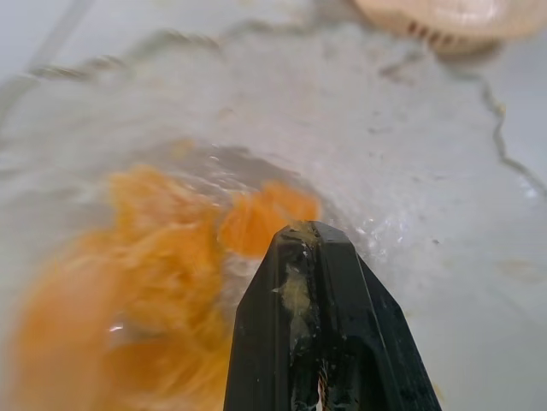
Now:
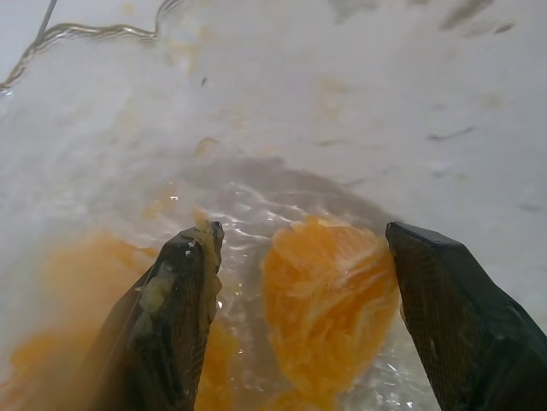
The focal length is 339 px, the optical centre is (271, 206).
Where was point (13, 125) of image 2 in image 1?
[71, 66]
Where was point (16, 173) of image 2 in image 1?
[70, 102]
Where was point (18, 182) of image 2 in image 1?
[71, 109]
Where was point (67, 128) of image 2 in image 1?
[119, 77]
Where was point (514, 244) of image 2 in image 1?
[408, 198]
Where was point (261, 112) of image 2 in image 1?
[266, 96]
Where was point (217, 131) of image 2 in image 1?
[234, 102]
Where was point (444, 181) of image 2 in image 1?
[374, 157]
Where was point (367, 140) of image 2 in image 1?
[331, 126]
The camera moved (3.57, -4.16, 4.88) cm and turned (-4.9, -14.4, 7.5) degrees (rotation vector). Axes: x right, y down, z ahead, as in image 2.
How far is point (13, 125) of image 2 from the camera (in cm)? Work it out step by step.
Same point in image 1: (71, 66)
Lens distortion: small
Corrected for the turn = (71, 66) rotated by (4.9, 14.4, -7.5) degrees = (152, 69)
Parallax in x = 152 - 13 = 139 px
Pixels from centre = 152 - 271 = -119 px
Depth = (focal length * move right - pixels from centre * move ahead) / parallax = (339 * 3.57 - (-119) * 4.88) / 139 = (1210.23 - (-580.72)) / 139 = 1790.95 / 139 = 12.9 cm
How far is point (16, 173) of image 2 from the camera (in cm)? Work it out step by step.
Same point in image 1: (70, 102)
Lens distortion: small
Corrected for the turn = (70, 102) rotated by (4.9, 14.4, -7.5) degrees = (156, 103)
Parallax in x = 156 - 16 = 140 px
Pixels from centre = 156 - 271 = -115 px
Depth = (focal length * move right - pixels from centre * move ahead) / parallax = (339 * 3.57 - (-115) * 4.88) / 140 = (1210.23 - (-561.2)) / 140 = 1771.43 / 140 = 12.7 cm
